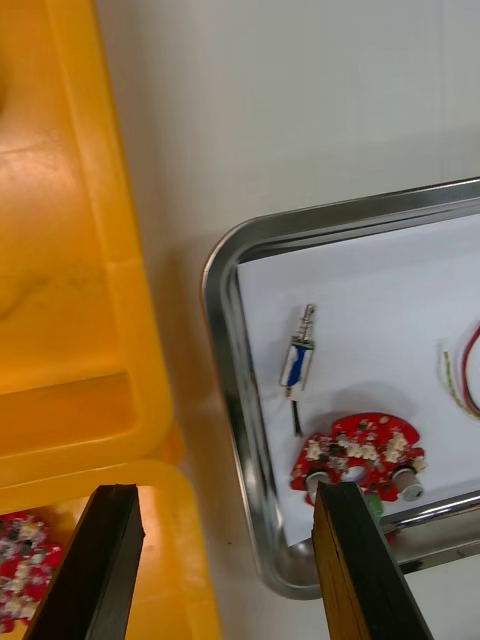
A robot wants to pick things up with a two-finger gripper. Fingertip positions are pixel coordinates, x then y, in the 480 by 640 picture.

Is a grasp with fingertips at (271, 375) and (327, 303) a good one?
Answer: No

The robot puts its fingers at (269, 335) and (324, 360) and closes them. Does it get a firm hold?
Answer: Yes

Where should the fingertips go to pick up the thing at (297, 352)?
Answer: [[265, 349], [323, 357]]

